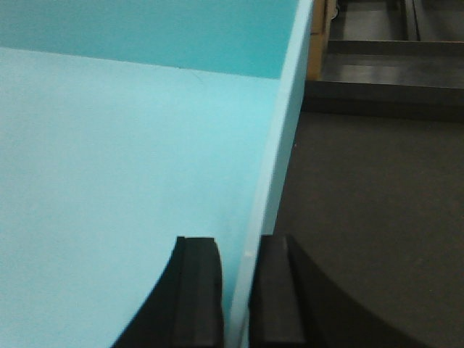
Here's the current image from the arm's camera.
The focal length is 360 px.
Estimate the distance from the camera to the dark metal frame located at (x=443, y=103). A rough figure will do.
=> 71 cm
